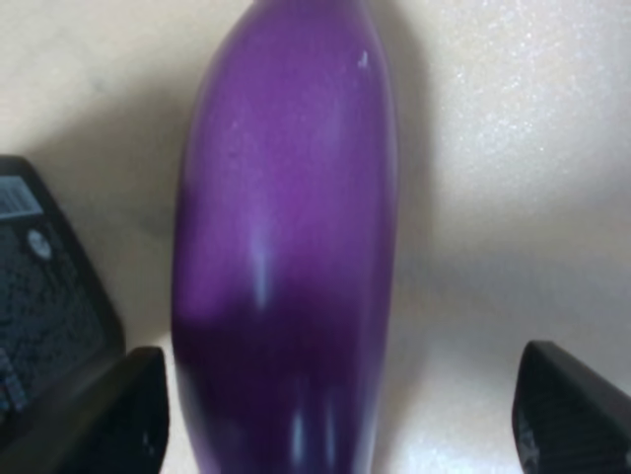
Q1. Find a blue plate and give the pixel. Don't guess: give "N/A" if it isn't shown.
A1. N/A

